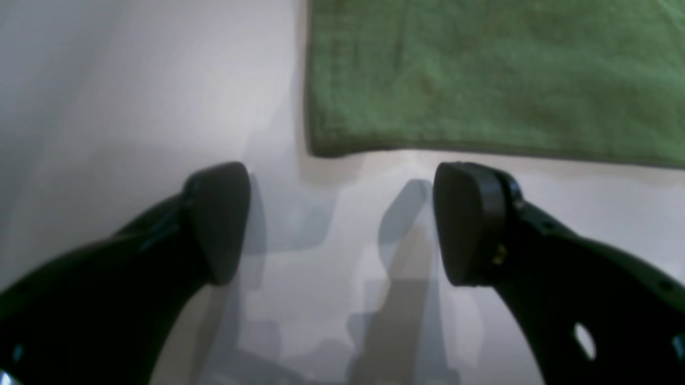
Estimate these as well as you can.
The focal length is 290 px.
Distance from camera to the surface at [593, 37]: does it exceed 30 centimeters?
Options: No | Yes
No
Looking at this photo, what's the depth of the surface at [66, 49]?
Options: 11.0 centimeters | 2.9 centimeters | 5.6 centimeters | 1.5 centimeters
11.0 centimeters
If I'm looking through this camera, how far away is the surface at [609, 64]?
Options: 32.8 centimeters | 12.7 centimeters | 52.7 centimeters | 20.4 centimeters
12.7 centimeters
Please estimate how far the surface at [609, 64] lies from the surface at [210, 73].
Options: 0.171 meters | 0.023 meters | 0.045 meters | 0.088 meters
0.171 meters
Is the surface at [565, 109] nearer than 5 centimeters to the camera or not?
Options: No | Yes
No
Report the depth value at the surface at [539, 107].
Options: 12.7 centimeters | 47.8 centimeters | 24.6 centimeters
12.7 centimeters
